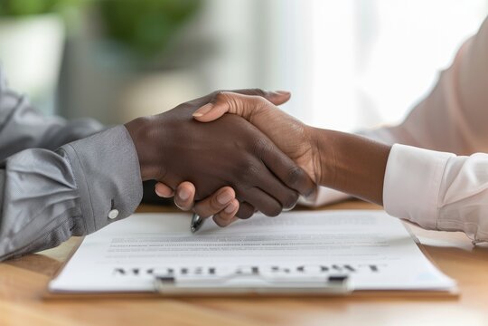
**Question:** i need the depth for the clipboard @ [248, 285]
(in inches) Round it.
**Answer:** ~27 inches

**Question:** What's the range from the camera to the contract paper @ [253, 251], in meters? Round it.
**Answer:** ~0.76 meters

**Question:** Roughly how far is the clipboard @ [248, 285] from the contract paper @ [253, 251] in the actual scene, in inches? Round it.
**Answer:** ~3 inches

